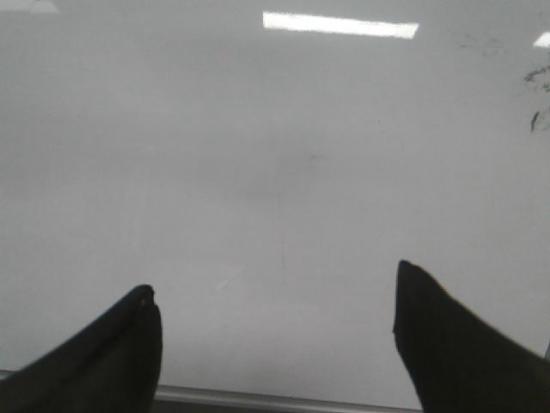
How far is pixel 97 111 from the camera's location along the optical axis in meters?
0.33

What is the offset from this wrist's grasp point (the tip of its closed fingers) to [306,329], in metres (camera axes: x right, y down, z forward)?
(0.028, 0.090, 0.272)

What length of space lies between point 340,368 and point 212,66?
0.29m

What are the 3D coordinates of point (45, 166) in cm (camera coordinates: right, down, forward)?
(-18.6, -2.5, 34.9)

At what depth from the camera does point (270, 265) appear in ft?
1.20

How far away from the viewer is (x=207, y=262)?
37.1 centimetres

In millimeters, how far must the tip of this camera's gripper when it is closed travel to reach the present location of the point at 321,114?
222

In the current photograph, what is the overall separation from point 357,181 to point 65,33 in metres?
0.24

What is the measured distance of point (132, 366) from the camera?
0.312ft

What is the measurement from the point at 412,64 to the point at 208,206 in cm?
18.9

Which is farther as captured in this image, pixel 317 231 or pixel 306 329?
pixel 306 329

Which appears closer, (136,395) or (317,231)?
(136,395)

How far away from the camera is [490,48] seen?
291 mm

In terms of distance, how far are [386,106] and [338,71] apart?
0.04 meters

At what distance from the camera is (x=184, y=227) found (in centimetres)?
36.0

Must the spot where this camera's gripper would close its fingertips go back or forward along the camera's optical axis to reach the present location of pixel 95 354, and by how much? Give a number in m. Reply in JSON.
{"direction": "back", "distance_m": 0.037}

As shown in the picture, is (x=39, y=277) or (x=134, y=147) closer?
(x=134, y=147)

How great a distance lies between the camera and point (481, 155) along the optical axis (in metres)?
0.32

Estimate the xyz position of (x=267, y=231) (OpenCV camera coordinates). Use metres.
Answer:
(-0.004, 0.030, 0.355)

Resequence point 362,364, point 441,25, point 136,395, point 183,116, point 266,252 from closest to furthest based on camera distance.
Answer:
point 136,395, point 441,25, point 183,116, point 266,252, point 362,364

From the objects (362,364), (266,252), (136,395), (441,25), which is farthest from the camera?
(362,364)

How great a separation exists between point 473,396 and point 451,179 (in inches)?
10.77

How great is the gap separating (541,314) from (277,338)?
0.23 m

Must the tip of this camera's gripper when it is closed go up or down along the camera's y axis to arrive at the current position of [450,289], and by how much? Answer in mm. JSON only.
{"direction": "down", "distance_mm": 47}

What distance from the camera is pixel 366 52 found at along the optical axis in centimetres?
29.8

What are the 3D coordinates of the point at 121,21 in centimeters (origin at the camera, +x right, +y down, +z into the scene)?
(-10.7, -12.5, 30.3)

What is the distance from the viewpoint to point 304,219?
1.141 feet
